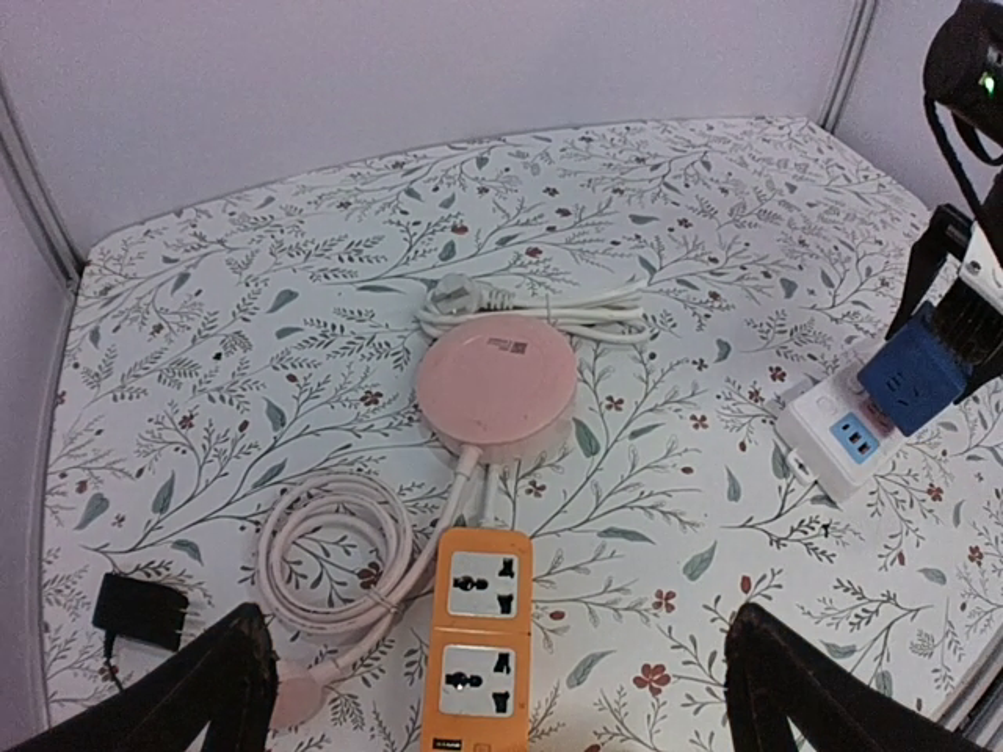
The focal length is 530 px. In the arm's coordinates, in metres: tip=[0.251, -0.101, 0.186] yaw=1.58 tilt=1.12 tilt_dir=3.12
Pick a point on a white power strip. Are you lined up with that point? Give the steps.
White power strip: at (840, 439)
Where the gripper would land, going straight down: (480, 698)
Gap right in the picture ≈ 0.241 m
Gap up in the picture ≈ 0.143 m
Picture right, in the arm's axes = (cos(yaw), sin(yaw)) = (cos(1.58), sin(1.58)) = (-0.009, 1.000)
Picture up, in the arm's axes = (-sin(yaw), cos(yaw)) = (-1.000, -0.009)
Move = gap right * picture right + gap up * picture up = 0.241 * (-0.009, 1.000) + 0.143 * (-1.000, -0.009) = (-0.145, 0.240) m
Goal = tip + move = (0.251, -0.101) + (-0.145, 0.240) = (0.106, 0.139) m
Distance to move = sqrt((-0.145)^2 + 0.240^2) = 0.280 m
Lined up (within 0.02 m)? 0.280 >= 0.02, so no
